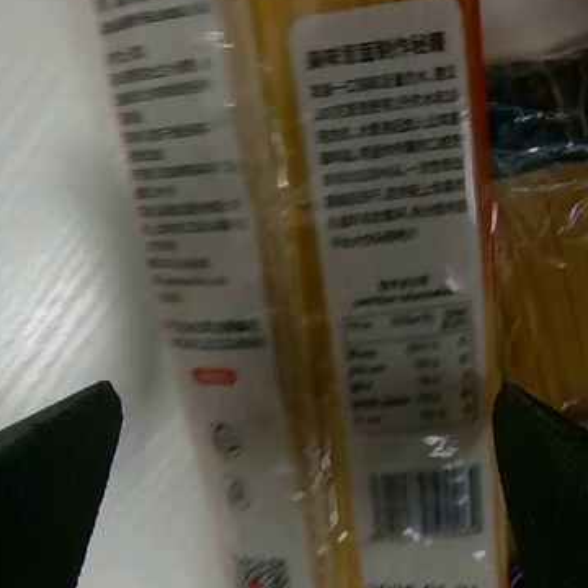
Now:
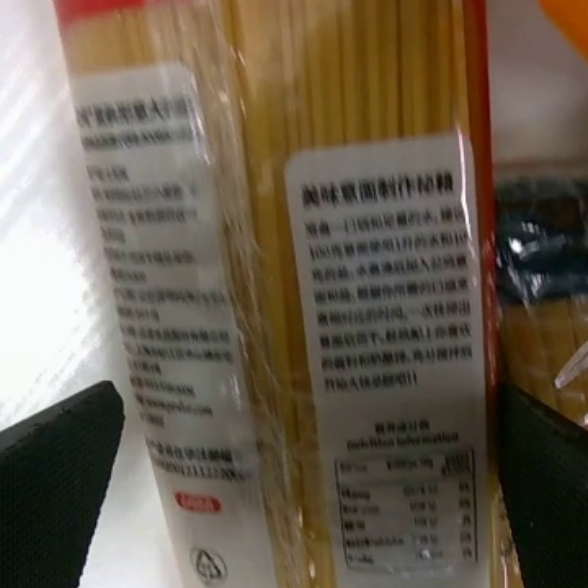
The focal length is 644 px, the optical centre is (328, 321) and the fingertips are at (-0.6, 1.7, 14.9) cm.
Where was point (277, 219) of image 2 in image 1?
[283, 83]
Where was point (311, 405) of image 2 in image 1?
[318, 265]
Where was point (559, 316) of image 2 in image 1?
[537, 187]
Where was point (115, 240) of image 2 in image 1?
[133, 123]
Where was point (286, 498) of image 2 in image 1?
[298, 364]
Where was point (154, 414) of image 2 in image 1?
[172, 292]
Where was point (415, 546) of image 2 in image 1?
[420, 404]
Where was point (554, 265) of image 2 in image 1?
[530, 139]
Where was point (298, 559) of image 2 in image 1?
[309, 426]
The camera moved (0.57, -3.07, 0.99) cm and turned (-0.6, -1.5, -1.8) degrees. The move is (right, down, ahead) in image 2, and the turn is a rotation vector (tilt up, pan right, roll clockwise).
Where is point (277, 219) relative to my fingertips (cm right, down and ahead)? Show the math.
Match in image 1: (283, 83)
Lens distortion: small
With the camera's turn undone = (283, 83) rotated by (0.6, 1.5, 1.8) degrees = (307, 75)
Parallax in y = 75 - 219 = -144 px
Pixels from centre = 75 - 321 = -246 px
Depth = (focal length * move down - pixels from centre * move ahead) / parallax = (644 * (-3.07) - (-246) * 0.99) / (-144) = (-1977.08 - (-243.54)) / (-144) = -1733.54 / (-144) = 12.0 cm
Right of the camera = (x - centre x) * depth / focal length = (277 - 328) * 12.0 / 644 = -1.0 cm
Down from the camera = (y - centre y) * depth / focal length = (219 - 321) * 12.0 / 644 = -1.9 cm
Offset = (right, down, depth) - fingertips = (-1.0, -1.9, 12.0) - (-0.6, 1.7, 14.9) = (-0.4, -3.6, -2.9) cm
Would the fingertips close on that exact spot? no
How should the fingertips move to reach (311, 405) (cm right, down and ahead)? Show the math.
Match in image 1: (318, 265)
Lens distortion: small
With the camera's turn undone = (318, 265) rotated by (0.6, 1.5, 1.8) degrees = (337, 258)
Parallax in y = 258 - 405 = -147 px
Pixels from centre = 258 - 321 = -63 px
Depth = (focal length * move down - pixels from centre * move ahead) / parallax = (644 * (-3.07) - (-63) * 0.99) / (-147) = (-1977.08 - (-62.37)) / (-147) = -1914.71 / (-147) = 13.0 cm
Right of the camera = (x - centre x) * depth / focal length = (311 - 328) * 13.0 / 644 = -0.3 cm
Down from the camera = (y - centre y) * depth / focal length = (405 - 321) * 13.0 / 644 = 1.7 cm
Offset = (right, down, depth) - fingertips = (-0.3, 1.7, 13.0) - (-0.6, 1.7, 14.9) = (0.3, 0.0, -1.9) cm
Would the fingertips close on that exact spot? maybe
